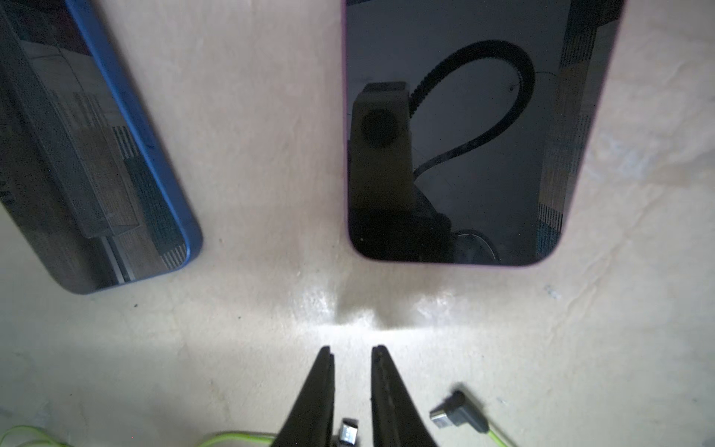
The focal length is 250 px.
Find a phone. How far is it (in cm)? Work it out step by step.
Position in the image: (475, 81)
Endpoints: (346, 132), (588, 132)
Size in the image = 588 - 346 = 242 px
Physical size ≈ 7.8 cm
Depth = focal length * physical size / size in the image = 250 * 7.8 / 242 = 8.1 cm
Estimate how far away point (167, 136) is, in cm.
9.5
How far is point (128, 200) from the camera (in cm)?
9.8
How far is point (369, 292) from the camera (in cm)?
10.5
